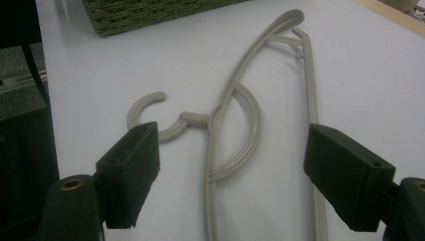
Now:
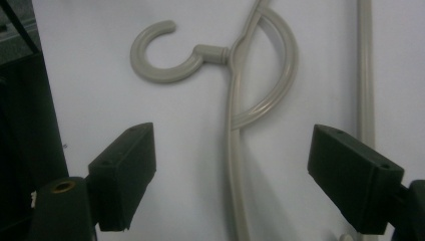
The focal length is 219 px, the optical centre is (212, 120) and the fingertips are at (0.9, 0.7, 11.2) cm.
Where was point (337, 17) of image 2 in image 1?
[292, 89]
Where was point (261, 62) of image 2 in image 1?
[234, 125]
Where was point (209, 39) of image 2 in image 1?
[193, 108]
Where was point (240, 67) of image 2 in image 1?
[217, 130]
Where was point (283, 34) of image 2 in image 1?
[250, 103]
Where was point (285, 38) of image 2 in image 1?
[251, 104]
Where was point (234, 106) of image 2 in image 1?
[212, 163]
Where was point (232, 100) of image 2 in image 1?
[210, 158]
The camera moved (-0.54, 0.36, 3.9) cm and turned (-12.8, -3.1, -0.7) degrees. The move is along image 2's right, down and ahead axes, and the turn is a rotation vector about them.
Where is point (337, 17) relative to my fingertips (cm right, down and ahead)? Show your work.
Same point in image 1: (292, 89)
Lens distortion: small
With the camera's turn undone = (292, 89) rotated by (12.8, 3.1, 0.7) degrees = (312, 36)
Shift in x = 312 − 337 = -25 px
Pixels from centre = 312 − 212 = 100 px
Depth = (focal length × move right − pixels from centre × move ahead) / shift = (219 × (-0.54) − 100 × 3.9) / (-25) = (-118.26 − 390) / (-25) = -508.26 / (-25) = 20.3 cm
Right of the camera = (x − centre x) × depth / focal length = (337 − 212) × 20.3 / 219 = 11.6 cm
Down from the camera = (y − centre y) × depth / focal length = (17 − 120) × 20.3 / 219 = -9.5 cm
Offset = (right, down, depth) − fingertips = (11.6, -9.5, 20.3) − (0.9, 0.7, 11.2) = (10.7, -10.2, 9.1) cm
If I closed now, would that point be between the fingertips? no
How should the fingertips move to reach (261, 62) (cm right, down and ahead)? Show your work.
Same point in image 1: (234, 125)
Lens distortion: small
With the camera's turn undone = (234, 125) rotated by (12.8, 3.1, 0.7) degrees = (247, 76)
Shift in x = 247 − 261 = -14 px
Pixels from centre = 247 − 212 = 35 px
Depth = (focal length × move right − pixels from centre × move ahead) / shift = (219 × (-0.54) − 35 × 3.9) / (-14) = (-118.26 − 136.5) / (-14) = -254.76 / (-14) = 18.2 cm
Right of the camera = (x − centre x) × depth / focal length = (261 − 212) × 18.2 / 219 = 4.1 cm
Down from the camera = (y − centre y) × depth / focal length = (62 − 120) × 18.2 / 219 = -4.8 cm
Offset = (right, down, depth) − fingertips = (4.1, -4.8, 18.2) − (0.9, 0.7, 11.2) = (3.2, -5.5, 7.0) cm
If I closed now, would that point be between the fingertips? no
